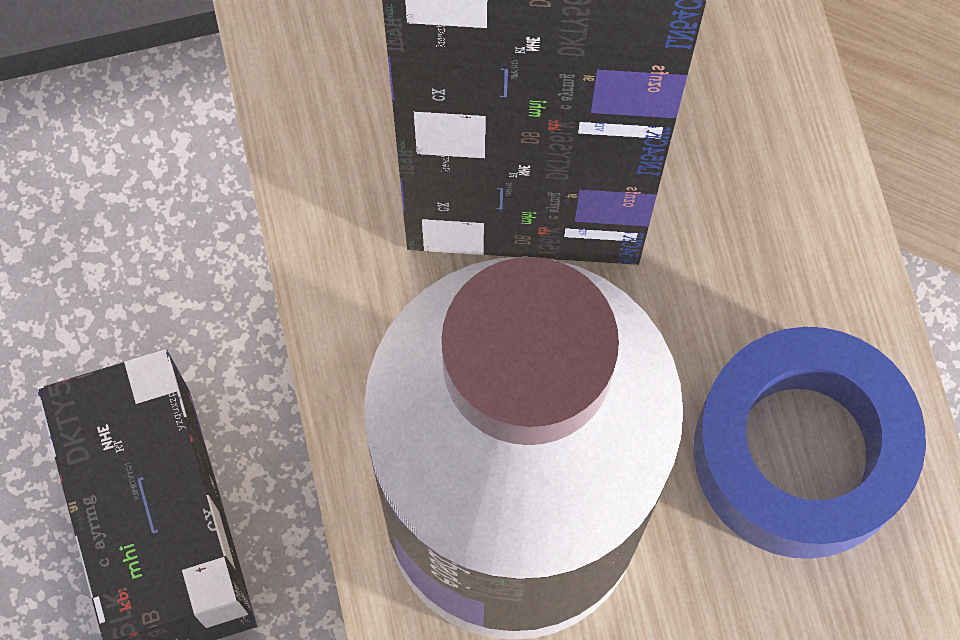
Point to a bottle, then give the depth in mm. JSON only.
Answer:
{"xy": [520, 442], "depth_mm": 328}

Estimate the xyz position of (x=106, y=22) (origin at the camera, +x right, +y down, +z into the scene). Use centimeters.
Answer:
(-19.1, -15.2, 97.1)

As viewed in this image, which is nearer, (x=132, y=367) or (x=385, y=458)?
(x=385, y=458)

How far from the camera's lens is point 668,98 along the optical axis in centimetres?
38.1

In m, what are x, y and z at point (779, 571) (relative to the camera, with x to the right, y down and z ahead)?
(0.072, 0.060, 0.456)

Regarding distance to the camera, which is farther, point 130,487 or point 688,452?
point 130,487

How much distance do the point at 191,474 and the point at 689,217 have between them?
15.73 inches

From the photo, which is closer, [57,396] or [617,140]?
[617,140]

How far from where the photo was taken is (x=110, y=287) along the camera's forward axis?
0.932m

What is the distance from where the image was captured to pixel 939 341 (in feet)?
3.037

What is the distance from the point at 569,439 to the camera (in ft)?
1.098

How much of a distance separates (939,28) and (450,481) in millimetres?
453

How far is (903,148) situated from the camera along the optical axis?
0.839 m

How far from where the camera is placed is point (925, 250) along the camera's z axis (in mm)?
925

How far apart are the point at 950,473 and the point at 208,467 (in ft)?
1.581

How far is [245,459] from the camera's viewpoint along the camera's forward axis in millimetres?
907

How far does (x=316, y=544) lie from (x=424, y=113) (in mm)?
525

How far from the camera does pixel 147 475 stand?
828 mm
